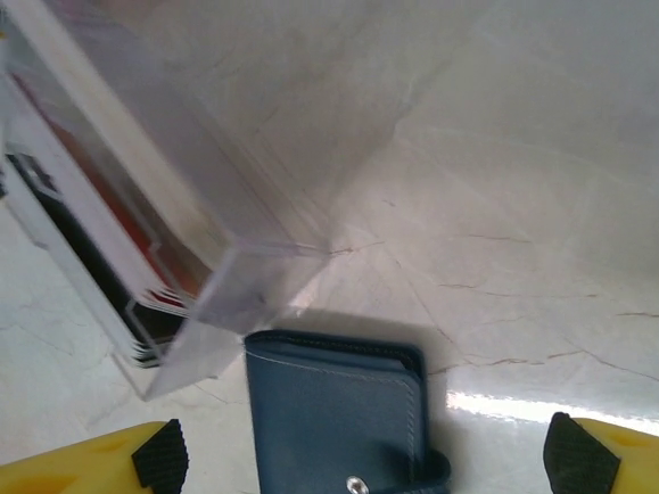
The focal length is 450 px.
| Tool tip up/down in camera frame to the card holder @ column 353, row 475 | Down |
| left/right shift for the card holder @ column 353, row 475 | 0.004m left |
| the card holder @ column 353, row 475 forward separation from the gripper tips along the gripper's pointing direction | 0.049m |
